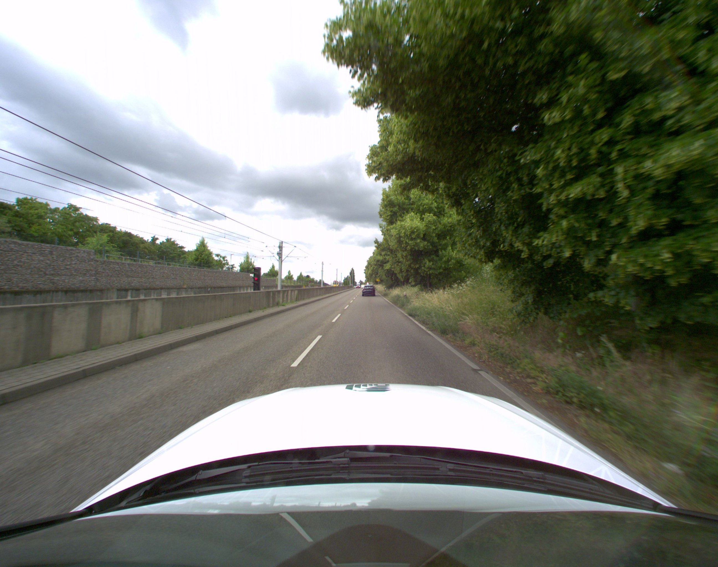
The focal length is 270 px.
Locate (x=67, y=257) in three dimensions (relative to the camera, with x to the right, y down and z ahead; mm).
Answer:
(-15270, -1239, 13848)

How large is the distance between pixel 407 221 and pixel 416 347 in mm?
10194

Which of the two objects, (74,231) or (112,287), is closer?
(112,287)

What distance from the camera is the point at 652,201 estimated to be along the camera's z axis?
2.97 meters

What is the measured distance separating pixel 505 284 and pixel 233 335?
25.4 ft

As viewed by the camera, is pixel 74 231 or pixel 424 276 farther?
pixel 74 231

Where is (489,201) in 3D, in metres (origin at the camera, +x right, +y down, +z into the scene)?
(2.15, -1.36, 4.61)

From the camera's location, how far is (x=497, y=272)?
6.67 metres

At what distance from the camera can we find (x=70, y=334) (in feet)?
17.3

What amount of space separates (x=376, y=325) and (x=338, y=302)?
13.8 meters

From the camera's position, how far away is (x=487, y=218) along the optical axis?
16.3 ft

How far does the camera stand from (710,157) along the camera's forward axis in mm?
2240

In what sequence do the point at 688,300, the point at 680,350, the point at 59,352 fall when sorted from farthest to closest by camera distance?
the point at 59,352
the point at 680,350
the point at 688,300

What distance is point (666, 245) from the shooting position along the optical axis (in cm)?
262

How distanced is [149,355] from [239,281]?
1105 inches

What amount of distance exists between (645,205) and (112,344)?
9.59m

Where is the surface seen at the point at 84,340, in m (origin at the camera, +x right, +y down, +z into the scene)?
(-5.77, 1.19, 5.56)

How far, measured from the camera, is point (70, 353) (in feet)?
17.3

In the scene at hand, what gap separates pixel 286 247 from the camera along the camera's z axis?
107ft

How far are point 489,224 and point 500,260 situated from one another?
179 cm

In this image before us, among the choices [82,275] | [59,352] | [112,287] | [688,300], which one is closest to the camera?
[688,300]

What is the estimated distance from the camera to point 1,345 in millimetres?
4299

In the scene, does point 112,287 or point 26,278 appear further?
point 112,287
